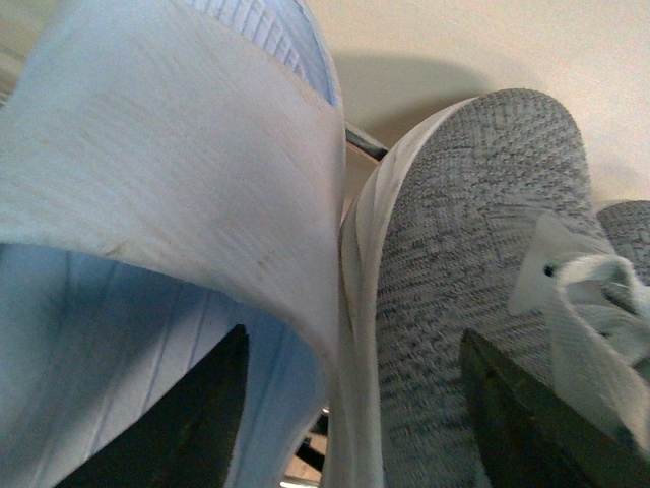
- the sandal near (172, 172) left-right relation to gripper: left
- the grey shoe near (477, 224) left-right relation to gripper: right
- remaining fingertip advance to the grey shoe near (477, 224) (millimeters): 34
